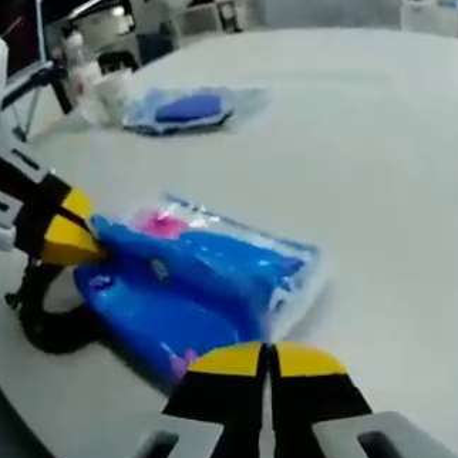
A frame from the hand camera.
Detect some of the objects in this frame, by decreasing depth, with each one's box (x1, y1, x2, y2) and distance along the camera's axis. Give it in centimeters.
- gray chair: [171, 3, 223, 43], 245.7 cm
- clear plastic bottle: [65, 31, 102, 124], 42.7 cm
- blue cloth: [155, 94, 225, 122], 40.9 cm

